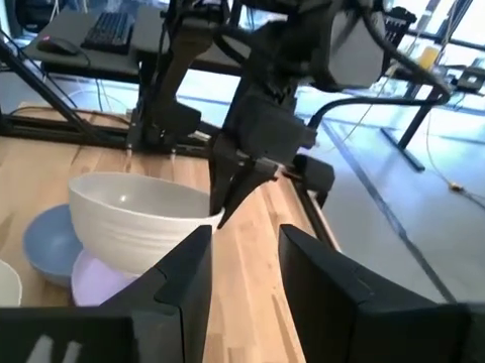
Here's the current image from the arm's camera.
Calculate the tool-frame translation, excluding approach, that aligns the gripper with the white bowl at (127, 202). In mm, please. 116 millimeters to the left, then 102 millimeters down
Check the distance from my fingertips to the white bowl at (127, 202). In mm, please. 299 millimeters
